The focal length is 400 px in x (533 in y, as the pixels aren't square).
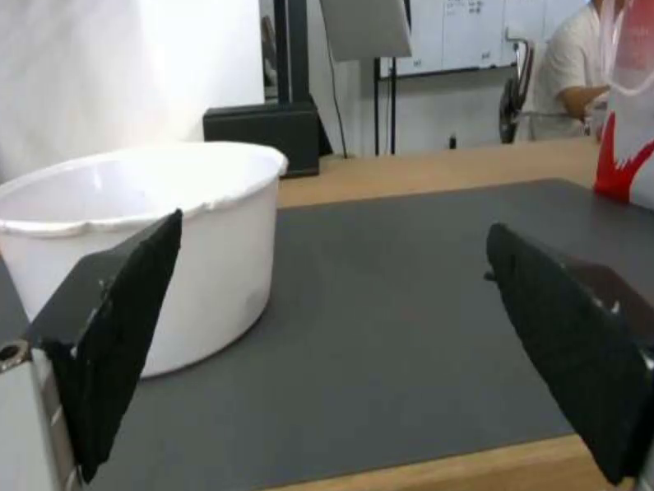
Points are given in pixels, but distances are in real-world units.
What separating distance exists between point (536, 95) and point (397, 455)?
2.368 metres

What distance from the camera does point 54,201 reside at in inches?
13.72

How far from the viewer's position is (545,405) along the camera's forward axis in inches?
9.72

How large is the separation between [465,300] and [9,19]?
856 mm

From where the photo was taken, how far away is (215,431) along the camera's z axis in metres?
0.233

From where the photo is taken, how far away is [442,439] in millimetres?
228

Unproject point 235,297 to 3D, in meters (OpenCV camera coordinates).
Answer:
(-0.068, 0.029, 0.296)

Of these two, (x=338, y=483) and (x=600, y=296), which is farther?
(x=338, y=483)

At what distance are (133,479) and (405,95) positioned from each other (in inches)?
124.84

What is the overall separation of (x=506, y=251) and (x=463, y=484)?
130mm

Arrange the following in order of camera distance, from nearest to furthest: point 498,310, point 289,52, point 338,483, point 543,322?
point 543,322, point 338,483, point 498,310, point 289,52

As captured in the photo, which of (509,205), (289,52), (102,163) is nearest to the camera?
(102,163)

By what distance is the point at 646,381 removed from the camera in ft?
0.248

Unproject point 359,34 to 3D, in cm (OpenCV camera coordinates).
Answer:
(15.8, -76.7, 193.8)

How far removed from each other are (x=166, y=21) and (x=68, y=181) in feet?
1.542

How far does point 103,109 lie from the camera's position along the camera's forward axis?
757 millimetres

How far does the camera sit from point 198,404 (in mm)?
251

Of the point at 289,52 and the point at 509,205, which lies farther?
the point at 289,52

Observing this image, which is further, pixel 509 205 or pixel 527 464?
pixel 509 205

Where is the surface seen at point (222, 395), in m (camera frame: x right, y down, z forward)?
(-0.068, 0.073, 0.259)

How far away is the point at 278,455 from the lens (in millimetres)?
220

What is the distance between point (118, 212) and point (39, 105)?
0.512 metres

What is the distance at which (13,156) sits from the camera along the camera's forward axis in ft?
2.443
